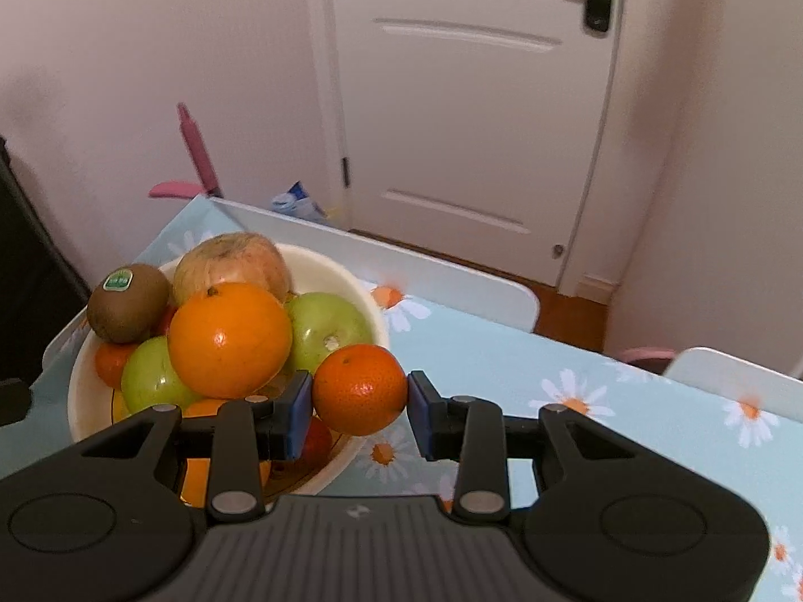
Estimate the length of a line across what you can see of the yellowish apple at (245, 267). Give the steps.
True size ≈ 6.8 cm
Edge pixels: (176, 271), (286, 266)
Size in pixels = √((286 − 176)² + (271 − 266)²) = 110 px
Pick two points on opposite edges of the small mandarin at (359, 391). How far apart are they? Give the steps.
True size ≈ 3.1 cm
Edge pixels: (359, 344), (359, 436)
Size in pixels = 436 − 344 = 92 px
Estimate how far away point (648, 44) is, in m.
0.67
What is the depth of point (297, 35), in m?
1.03
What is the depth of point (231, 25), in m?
0.82
